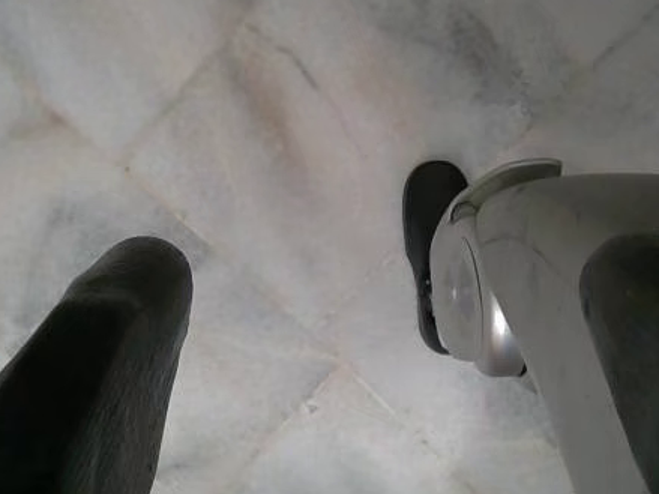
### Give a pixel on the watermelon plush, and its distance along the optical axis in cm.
can't see any watermelon plush

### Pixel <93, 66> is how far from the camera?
approx. 60.7cm

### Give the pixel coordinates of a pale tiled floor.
<297, 75>

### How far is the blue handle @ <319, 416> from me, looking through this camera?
no blue handle visible

